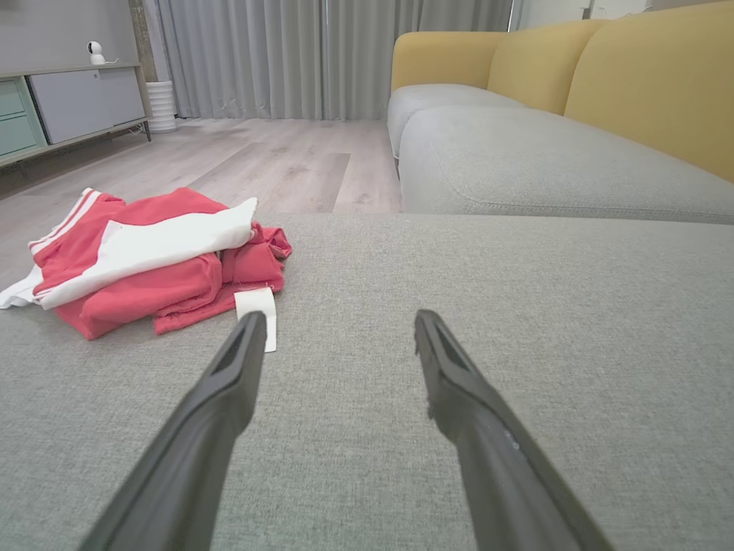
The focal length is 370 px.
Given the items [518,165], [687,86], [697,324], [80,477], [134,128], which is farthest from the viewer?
[134,128]

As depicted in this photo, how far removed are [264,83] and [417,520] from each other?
152.09 inches

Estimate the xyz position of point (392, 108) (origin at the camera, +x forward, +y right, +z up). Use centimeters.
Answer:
(222.2, 14.7, 96.7)

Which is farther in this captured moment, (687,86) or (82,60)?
(82,60)

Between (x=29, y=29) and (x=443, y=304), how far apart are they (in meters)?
2.842

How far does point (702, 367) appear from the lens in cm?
21.5

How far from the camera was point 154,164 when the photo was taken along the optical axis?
2.027 metres

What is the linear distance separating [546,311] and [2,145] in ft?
7.186

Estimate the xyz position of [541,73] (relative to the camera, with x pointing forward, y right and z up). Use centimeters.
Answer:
(168.9, 75.5, 87.5)

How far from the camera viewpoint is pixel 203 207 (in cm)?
28.6

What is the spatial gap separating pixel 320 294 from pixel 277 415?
10.5 cm

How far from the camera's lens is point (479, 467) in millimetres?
70

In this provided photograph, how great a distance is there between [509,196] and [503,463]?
1.992 ft

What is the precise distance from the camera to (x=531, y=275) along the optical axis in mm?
296

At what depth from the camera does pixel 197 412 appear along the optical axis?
6.9cm

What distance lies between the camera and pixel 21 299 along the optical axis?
0.866 feet

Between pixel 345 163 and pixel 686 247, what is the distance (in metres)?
1.920

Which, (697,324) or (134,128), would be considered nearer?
(697,324)

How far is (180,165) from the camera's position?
2038mm

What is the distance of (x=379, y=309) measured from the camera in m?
0.256

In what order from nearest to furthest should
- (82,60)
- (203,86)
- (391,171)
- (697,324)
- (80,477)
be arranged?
(80,477)
(697,324)
(391,171)
(82,60)
(203,86)

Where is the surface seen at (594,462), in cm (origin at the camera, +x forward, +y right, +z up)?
(16.8, 10.2, -8.4)

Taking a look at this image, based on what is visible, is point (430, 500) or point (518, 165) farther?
point (518, 165)
